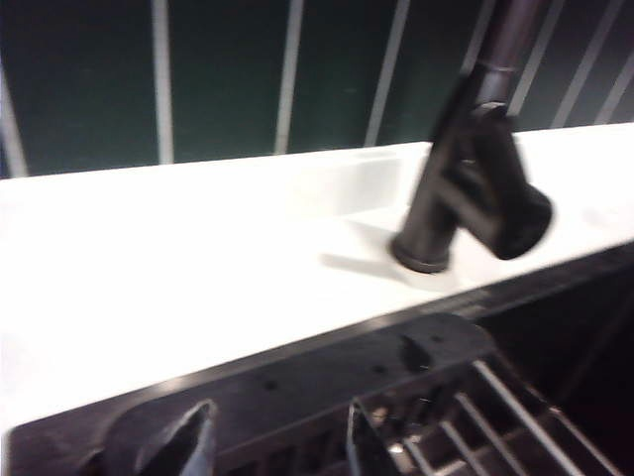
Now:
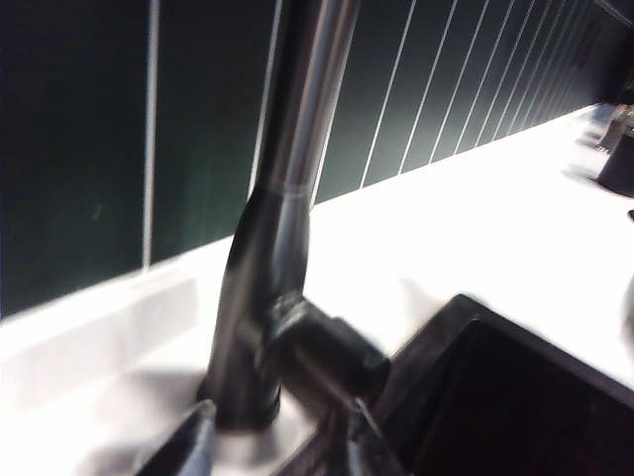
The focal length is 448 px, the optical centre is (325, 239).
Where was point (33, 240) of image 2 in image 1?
[315, 101]
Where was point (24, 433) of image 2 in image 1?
[283, 233]
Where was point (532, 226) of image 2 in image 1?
out of view
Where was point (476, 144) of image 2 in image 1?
out of view
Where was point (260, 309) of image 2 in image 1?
[454, 167]
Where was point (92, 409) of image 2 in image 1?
[323, 232]
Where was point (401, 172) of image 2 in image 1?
[599, 122]
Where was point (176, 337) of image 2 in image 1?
[379, 208]
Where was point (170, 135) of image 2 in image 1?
[408, 41]
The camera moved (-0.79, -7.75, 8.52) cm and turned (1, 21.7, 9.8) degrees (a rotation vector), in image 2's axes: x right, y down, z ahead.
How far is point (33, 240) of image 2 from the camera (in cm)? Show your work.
Match in image 1: (315, 101)
Lens distortion: small
Corrected for the turn = (315, 101) rotated by (-1, -21.7, -9.8) degrees = (110, 116)
Shift in y = 116 - 240 = -124 px
Pixels from centre = 116 - 239 = -123 px
Depth = (focal length * move down - pixels from centre * move ahead) / shift = (448 * (-7.75) - (-123) * 8.52) / (-124) = (-3472 - (-1047.96)) / (-124) = -2424.04 / (-124) = 19.5 cm
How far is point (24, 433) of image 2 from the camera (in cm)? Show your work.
Match in image 1: (283, 233)
Lens distortion: small
Corrected for the turn = (283, 233) rotated by (-1, -21.7, -9.8) degrees = (97, 265)
Shift in y = 265 - 433 = -168 px
Pixels from centre = 265 - 239 = 26 px
Depth = (focal length * move down - pixels from centre * move ahead) / shift = (448 * (-7.75) - 26 * 8.52) / (-168) = (-3472 - 221.52) / (-168) = -3693.52 / (-168) = 22.0 cm
